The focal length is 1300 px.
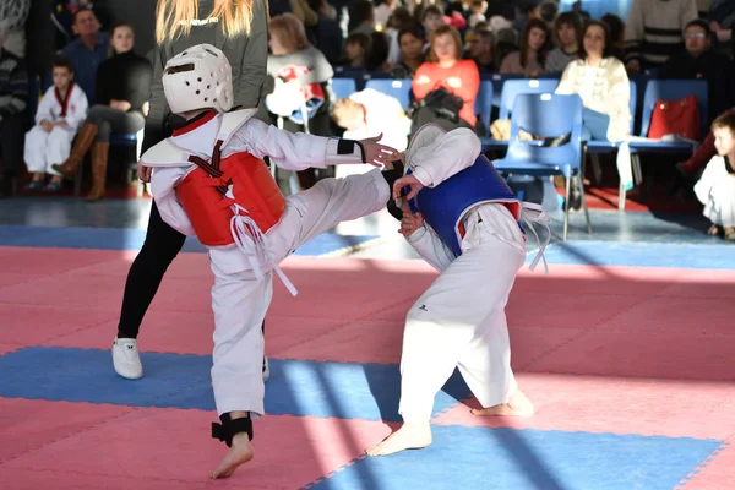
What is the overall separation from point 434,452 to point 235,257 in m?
1.01

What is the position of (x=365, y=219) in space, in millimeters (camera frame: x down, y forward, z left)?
(-224, 11586, 16)

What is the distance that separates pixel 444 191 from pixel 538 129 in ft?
20.9

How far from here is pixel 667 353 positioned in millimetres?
6316

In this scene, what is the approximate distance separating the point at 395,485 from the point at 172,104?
5.08 feet

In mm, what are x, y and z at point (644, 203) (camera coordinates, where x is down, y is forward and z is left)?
(-381, 12070, -2574)

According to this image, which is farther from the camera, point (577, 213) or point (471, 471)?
point (577, 213)

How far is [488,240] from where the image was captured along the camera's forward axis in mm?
4809

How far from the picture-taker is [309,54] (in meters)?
12.5

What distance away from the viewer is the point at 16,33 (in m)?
14.0

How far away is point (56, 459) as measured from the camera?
471 cm

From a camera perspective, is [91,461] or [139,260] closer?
[91,461]

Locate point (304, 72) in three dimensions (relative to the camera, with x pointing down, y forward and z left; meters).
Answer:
(-1.64, 12.37, 0.60)

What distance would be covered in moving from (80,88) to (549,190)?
4.92 meters

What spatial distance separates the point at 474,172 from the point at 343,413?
3.81ft

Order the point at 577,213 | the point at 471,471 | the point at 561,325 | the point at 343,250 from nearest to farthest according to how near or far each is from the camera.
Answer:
the point at 471,471, the point at 561,325, the point at 343,250, the point at 577,213

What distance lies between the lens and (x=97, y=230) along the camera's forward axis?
10797 mm

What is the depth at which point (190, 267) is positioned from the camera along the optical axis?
8.99 meters

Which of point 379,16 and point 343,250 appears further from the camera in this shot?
point 379,16

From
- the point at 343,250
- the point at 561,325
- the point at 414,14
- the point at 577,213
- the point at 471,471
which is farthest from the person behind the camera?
the point at 414,14

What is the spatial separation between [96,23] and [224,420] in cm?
1061

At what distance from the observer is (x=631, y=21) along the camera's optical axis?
43.6 feet

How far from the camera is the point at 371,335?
6.82 m
